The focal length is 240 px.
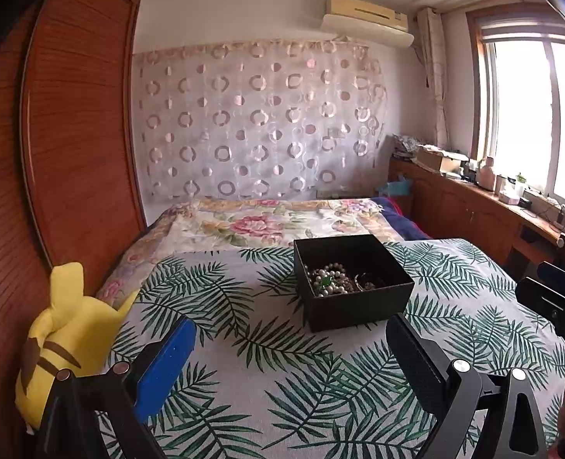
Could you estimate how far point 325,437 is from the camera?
14.3 cm

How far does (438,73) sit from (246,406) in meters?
2.548

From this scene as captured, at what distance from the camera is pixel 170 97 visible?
1720 millimetres

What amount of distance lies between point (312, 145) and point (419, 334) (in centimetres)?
204.0

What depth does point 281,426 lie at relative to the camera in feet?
0.512

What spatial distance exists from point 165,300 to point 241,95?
1978mm

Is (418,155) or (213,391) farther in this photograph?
(418,155)

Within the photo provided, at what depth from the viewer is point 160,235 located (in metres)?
1.042

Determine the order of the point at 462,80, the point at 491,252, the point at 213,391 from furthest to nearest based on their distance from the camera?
the point at 462,80, the point at 491,252, the point at 213,391

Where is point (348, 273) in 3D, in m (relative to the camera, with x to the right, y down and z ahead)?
(0.101, 0.066, 0.350)

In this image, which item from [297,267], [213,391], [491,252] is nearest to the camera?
[213,391]

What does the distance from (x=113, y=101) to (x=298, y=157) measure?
160.8cm

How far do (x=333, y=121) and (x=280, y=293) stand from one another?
2026mm

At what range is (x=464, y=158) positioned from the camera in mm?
1459

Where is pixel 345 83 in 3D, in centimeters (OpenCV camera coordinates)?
(55.4, -134.9, 182.6)

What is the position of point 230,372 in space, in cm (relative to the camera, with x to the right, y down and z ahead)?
(-5.5, 14.6, 21.0)

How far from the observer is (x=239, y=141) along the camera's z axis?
6.498ft

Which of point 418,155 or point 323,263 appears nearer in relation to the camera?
point 323,263

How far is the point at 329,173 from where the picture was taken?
218.2cm

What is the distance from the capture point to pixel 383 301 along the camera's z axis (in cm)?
25.0

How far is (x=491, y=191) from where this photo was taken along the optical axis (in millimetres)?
1198

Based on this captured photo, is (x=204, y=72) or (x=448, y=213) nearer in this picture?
(x=448, y=213)

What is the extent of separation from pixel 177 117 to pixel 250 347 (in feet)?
7.017
